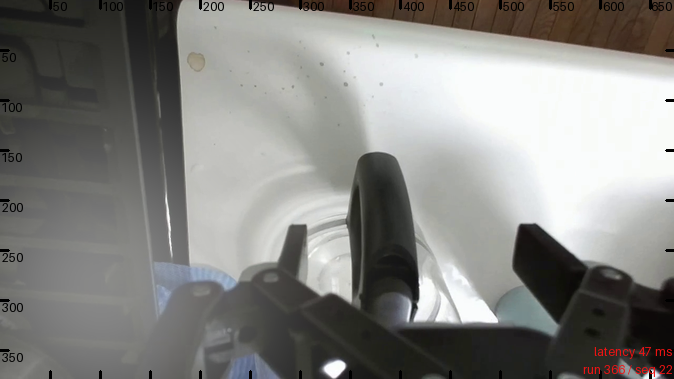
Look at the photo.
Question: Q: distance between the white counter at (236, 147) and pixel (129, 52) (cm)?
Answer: around 9.3 cm

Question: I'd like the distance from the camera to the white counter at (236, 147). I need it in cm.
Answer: around 29.3 cm

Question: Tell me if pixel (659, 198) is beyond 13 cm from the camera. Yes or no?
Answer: yes

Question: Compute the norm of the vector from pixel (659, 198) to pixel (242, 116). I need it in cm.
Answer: around 33.5 cm

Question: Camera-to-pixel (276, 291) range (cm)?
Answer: around 10.8 cm

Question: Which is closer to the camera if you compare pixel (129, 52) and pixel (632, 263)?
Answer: pixel (129, 52)

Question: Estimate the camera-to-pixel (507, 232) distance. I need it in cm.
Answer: around 32.5 cm

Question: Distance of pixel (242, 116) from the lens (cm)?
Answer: around 28.4 cm

